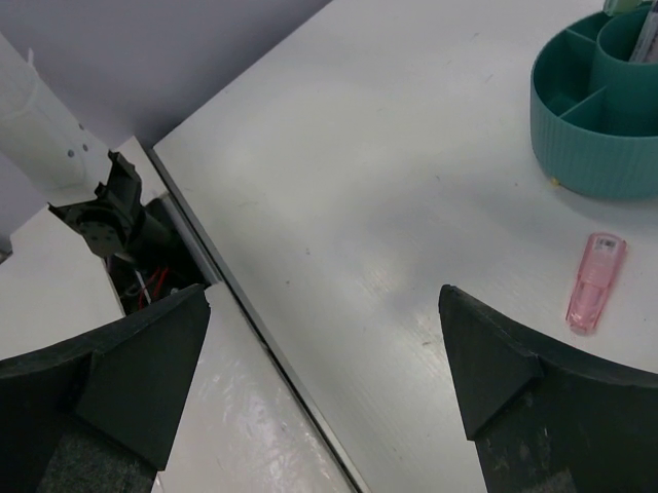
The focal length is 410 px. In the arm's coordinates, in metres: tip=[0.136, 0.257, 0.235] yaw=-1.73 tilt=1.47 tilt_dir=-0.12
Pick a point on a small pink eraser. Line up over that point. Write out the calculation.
Small pink eraser: at (604, 254)
Going straight down, the gripper lands at: (436, 409)
Error right in the image ≈ 0.151 m
Error up in the image ≈ 0.106 m
Image right, in the arm's axes = (cos(yaw), sin(yaw)) = (cos(-1.73), sin(-1.73)) = (-0.159, -0.987)
Image up, in the arm's axes = (-sin(yaw), cos(yaw)) = (0.987, -0.159)
Move = error right · image right + error up · image up = 0.151 · (-0.159, -0.987) + 0.106 · (0.987, -0.159) = (0.081, -0.166) m
New position = tip + move = (0.136, 0.257) + (0.081, -0.166) = (0.217, 0.091) m
Length of the move = √(0.081² + (-0.166)²) = 0.185 m
Already lined up (within 0.02 m)? 0.185 ≥ 0.02, so no
